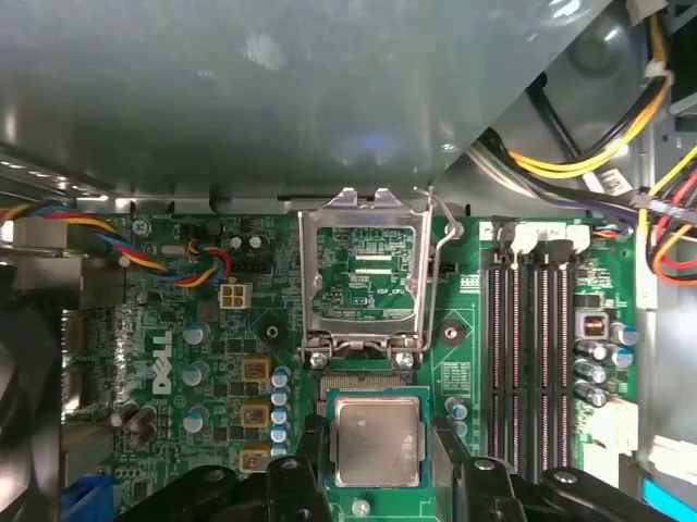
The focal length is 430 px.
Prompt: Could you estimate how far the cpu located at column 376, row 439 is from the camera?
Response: 15.3cm.

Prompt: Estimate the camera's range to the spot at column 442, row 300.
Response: 18.1cm.

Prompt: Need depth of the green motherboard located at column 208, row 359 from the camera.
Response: 17.9cm.

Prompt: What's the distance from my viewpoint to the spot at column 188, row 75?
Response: 7.4cm.

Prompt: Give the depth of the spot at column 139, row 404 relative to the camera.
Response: 17.8cm.

